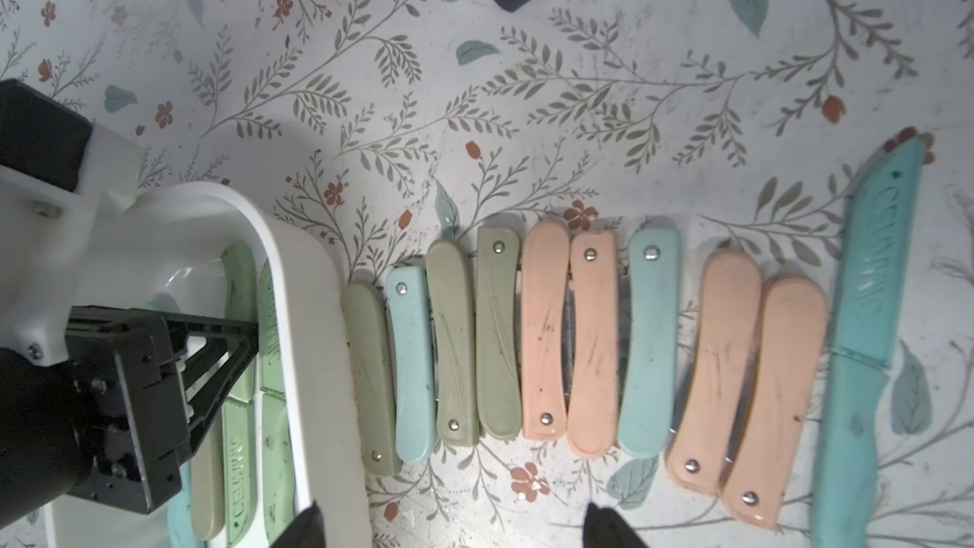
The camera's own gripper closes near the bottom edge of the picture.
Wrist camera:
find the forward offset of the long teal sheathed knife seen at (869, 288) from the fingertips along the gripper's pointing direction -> Approximately 8.9 centimeters.
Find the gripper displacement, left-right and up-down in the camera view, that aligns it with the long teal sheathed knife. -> Right by 16.3 centimeters and up by 1.5 centimeters.
